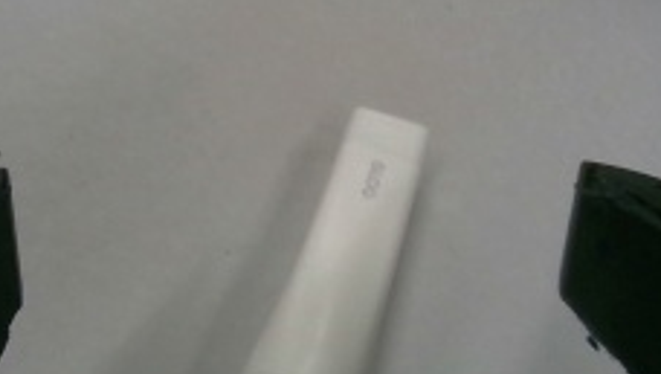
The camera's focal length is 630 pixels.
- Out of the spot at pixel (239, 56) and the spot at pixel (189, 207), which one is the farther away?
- the spot at pixel (239, 56)
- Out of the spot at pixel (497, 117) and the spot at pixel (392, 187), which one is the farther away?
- the spot at pixel (497, 117)
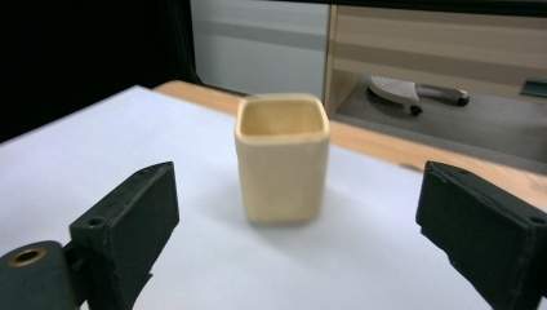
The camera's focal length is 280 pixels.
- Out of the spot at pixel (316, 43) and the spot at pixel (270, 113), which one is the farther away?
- the spot at pixel (316, 43)
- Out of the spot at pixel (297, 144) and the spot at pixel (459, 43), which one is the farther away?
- the spot at pixel (459, 43)
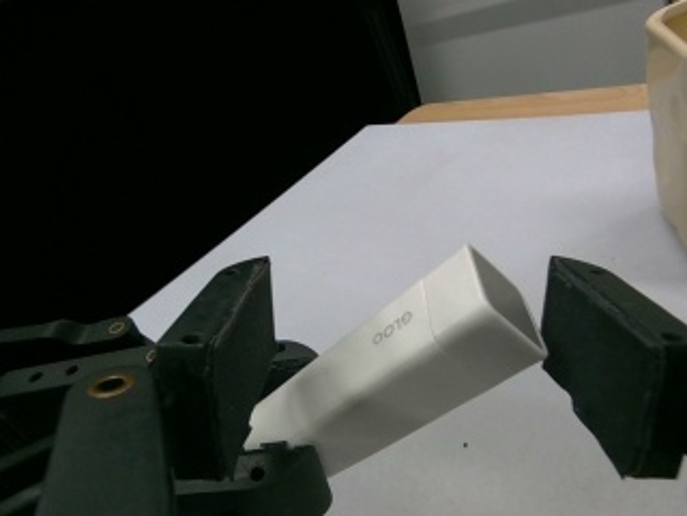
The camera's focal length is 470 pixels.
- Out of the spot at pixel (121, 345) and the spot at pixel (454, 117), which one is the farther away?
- the spot at pixel (454, 117)
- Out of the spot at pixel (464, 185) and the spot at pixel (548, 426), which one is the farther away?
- the spot at pixel (464, 185)
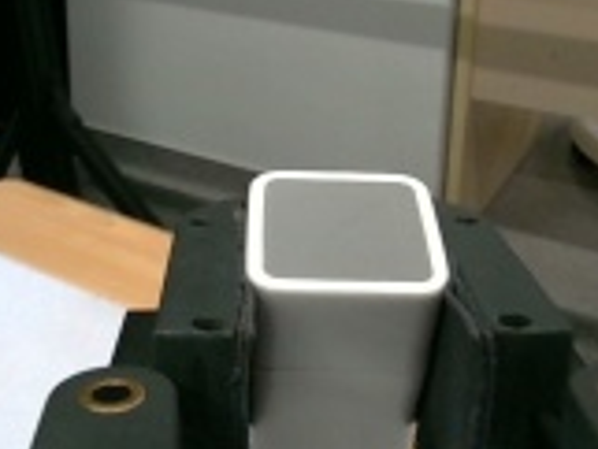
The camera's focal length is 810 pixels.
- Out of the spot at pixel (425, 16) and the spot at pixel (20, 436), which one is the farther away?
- the spot at pixel (425, 16)
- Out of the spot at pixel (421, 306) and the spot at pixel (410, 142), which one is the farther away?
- the spot at pixel (410, 142)
